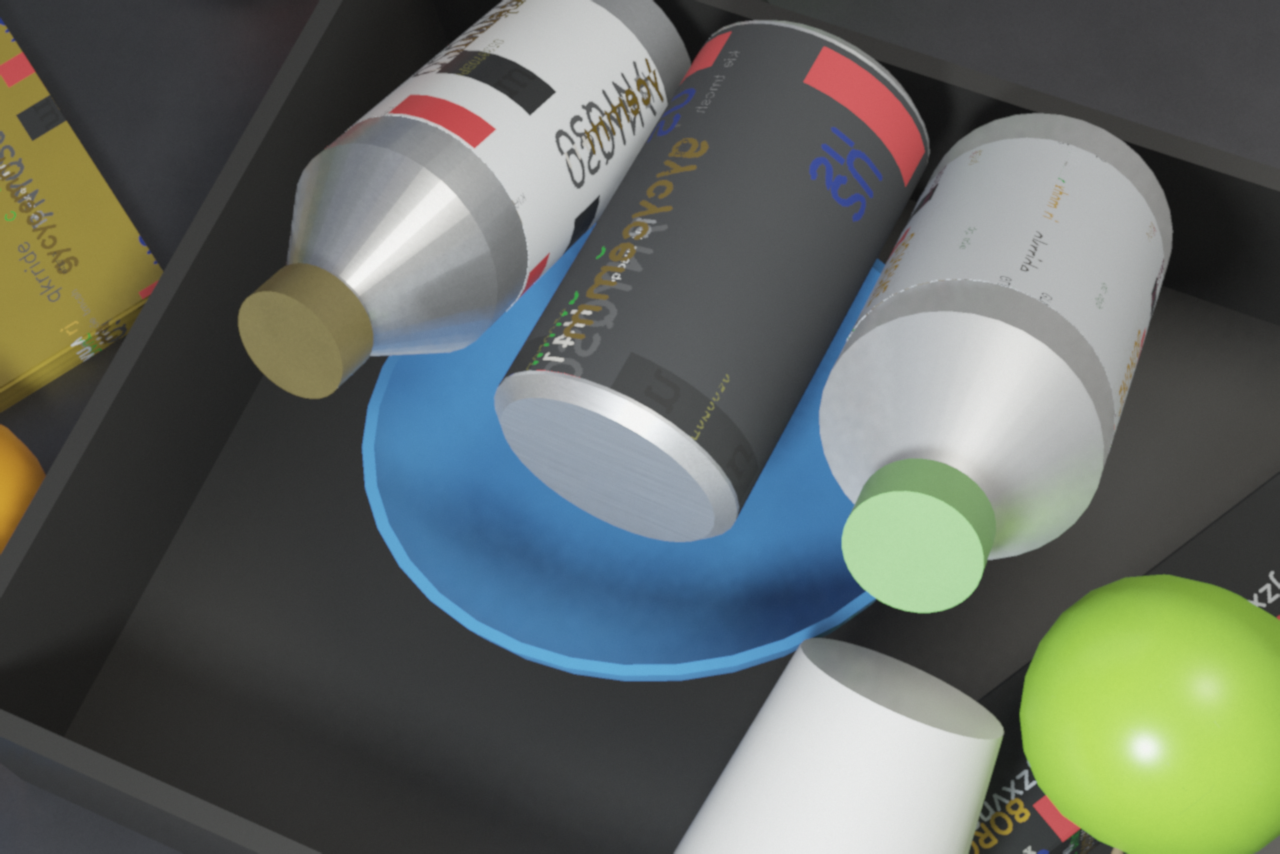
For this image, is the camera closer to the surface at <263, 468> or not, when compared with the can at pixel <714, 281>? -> No
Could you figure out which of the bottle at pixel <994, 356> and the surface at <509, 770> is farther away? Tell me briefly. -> The surface at <509, 770> is further.
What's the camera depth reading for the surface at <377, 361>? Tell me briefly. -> Somewhere near 72.3 centimetres.
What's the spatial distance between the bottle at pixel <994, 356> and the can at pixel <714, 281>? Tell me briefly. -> That's roughly 8.4 centimetres.
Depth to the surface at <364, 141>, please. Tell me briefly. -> It's roughly 60.5 centimetres from the lens.
